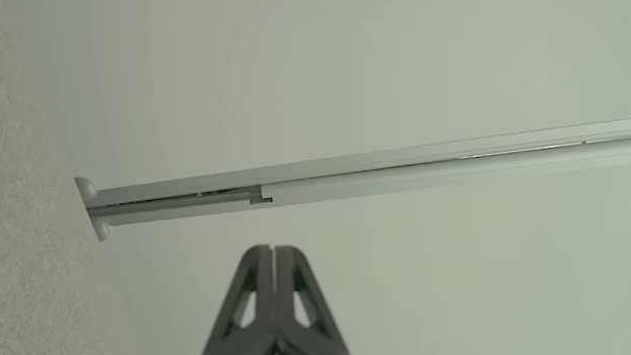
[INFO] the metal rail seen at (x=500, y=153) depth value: 772 millimeters
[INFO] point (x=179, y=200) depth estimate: 760 millimeters
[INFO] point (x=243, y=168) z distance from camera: 746 millimeters
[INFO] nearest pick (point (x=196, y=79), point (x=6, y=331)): point (x=6, y=331)
